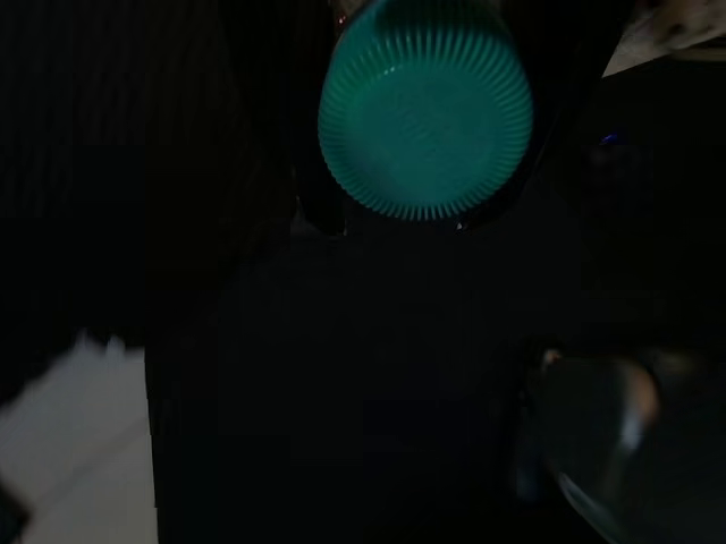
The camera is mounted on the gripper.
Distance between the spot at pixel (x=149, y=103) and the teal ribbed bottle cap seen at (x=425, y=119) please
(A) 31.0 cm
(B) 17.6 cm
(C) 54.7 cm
(C)
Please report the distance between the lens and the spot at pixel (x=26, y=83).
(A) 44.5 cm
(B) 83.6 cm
(A)
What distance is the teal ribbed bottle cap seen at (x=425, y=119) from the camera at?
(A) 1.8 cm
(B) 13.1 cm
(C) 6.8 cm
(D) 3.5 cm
(C)
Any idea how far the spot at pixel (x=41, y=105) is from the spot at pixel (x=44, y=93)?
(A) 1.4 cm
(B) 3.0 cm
(A)
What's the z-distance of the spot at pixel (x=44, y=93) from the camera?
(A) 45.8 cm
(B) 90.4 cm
(A)
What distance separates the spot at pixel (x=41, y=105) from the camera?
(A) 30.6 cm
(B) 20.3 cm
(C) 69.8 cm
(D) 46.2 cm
(D)
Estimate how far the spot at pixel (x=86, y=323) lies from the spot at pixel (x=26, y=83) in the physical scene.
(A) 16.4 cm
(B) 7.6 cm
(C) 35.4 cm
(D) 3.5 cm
(C)
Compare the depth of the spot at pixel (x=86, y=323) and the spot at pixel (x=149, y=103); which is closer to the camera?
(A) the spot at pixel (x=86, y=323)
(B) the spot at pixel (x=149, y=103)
(B)
